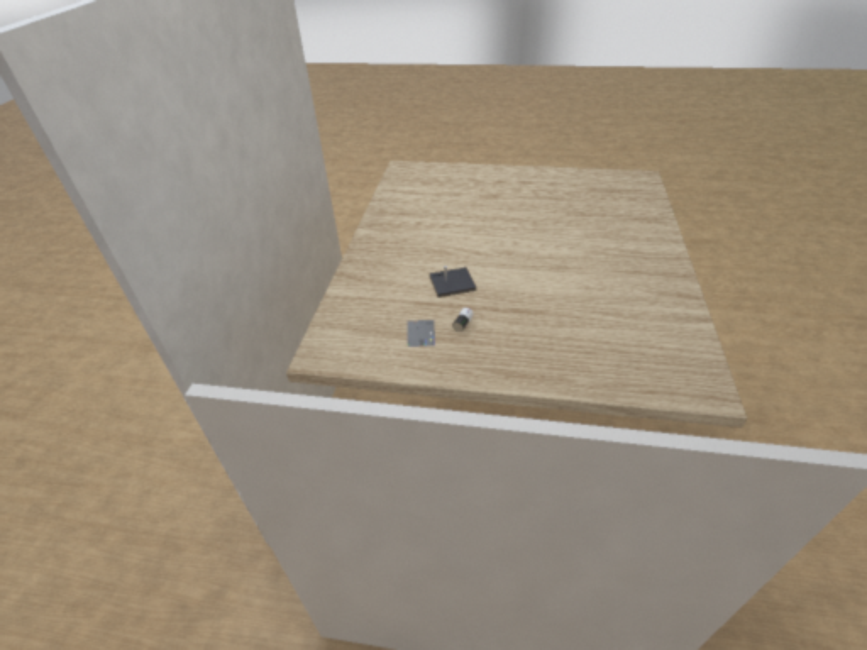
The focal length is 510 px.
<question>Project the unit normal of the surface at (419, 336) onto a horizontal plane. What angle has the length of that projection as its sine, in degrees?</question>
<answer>13</answer>
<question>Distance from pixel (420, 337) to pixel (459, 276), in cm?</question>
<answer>21</answer>
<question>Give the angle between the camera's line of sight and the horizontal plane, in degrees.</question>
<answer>43</answer>
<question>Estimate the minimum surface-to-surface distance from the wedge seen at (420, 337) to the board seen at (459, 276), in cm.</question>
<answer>9</answer>
